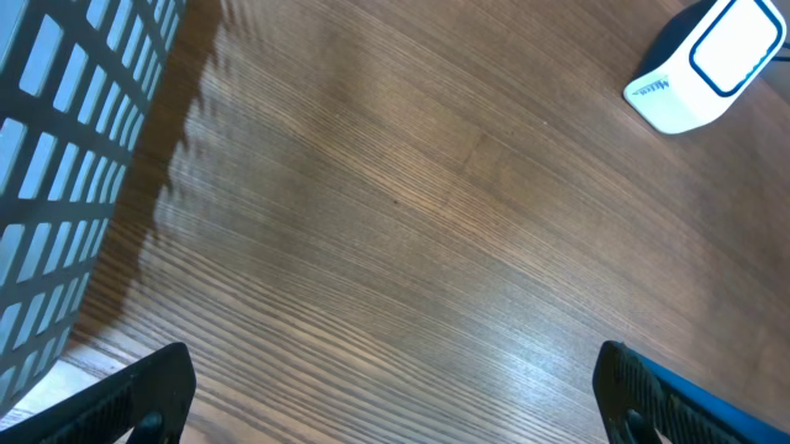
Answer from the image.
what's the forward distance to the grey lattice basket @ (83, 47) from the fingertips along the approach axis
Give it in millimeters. 101 mm forward.
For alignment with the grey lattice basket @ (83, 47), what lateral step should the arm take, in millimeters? It's 123 mm left.
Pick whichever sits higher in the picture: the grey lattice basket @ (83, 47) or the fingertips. In the picture, the grey lattice basket @ (83, 47) appears higher than the fingertips.
